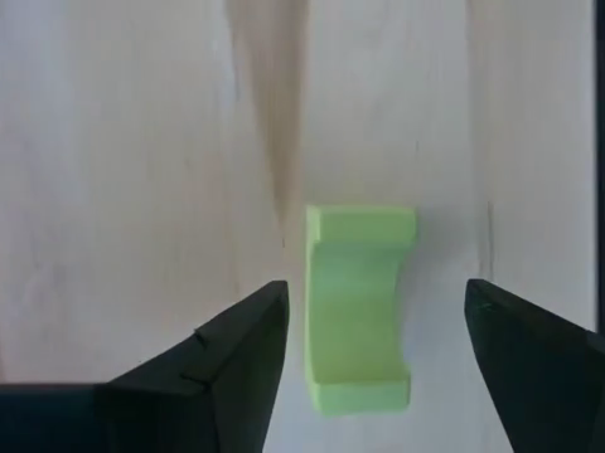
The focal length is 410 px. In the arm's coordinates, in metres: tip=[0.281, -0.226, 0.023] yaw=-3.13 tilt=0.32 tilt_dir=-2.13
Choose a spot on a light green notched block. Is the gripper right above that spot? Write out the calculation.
Light green notched block: pixel (358, 306)
Going straight down, the gripper lands at: (364, 282)
Error right in the image ≈ -0.001 m
Error up in the image ≈ -0.008 m
Image right, in the arm's axes = (cos(yaw), sin(yaw)) = (cos(-3.13), sin(-3.13)) = (-1.000, -0.012)
Image up, in the arm's axes = (-sin(yaw), cos(yaw)) = (0.012, -1.000)
Move = error right × image right + error up × image up = -0.001 × (-1.000, -0.012) + (-0.008) × (0.012, -1.000) = (0.001, 0.008) m
Goal = tip + move = (0.281, -0.226) + (0.001, 0.008) = (0.282, -0.218) m
Distance to move = √(0.001² + 0.008²) = 0.008 m
Lined up (within 0.02 m)? 0.008 < 0.02, so yes
